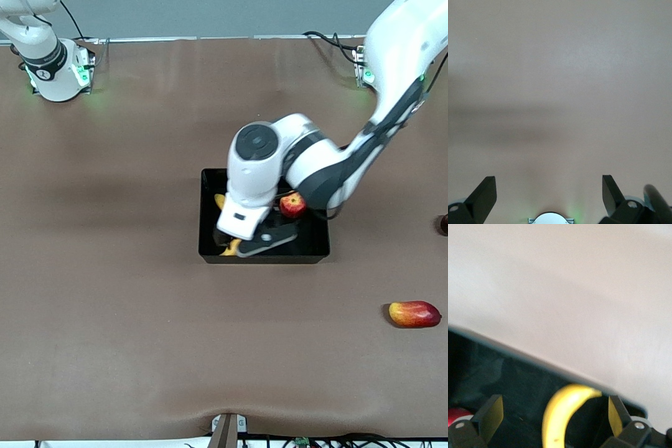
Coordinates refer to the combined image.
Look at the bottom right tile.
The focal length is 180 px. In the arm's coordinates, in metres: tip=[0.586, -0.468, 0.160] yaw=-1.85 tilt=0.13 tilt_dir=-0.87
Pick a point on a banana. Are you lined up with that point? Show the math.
Banana: at (558, 415)
Going straight down, the gripper lands at: (554, 375)
Gap right in the picture: about 0.004 m
Gap up in the picture: about -0.055 m
Picture right, in the arm's axes = (cos(yaw), sin(yaw)) = (cos(-1.85), sin(-1.85)) = (-0.276, -0.961)
Picture up, in the arm's axes = (-sin(yaw), cos(yaw)) = (0.961, -0.276)
Move = gap right * picture right + gap up * picture up = 0.004 * (-0.276, -0.961) + (-0.055) * (0.961, -0.276) = (-0.054, 0.011) m
Goal = tip + move = (0.586, -0.468) + (-0.054, 0.011) = (0.532, -0.457) m
Length of the move = sqrt((-0.054)^2 + 0.011^2) = 0.055 m
Lined up (within 0.02 m)? 0.055 >= 0.02, so no
